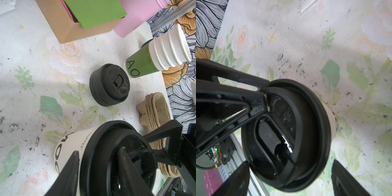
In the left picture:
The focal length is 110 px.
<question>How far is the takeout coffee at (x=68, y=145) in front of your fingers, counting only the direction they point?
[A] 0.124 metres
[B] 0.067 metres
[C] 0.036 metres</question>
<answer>C</answer>
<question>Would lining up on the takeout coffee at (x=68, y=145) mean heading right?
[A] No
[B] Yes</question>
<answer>A</answer>
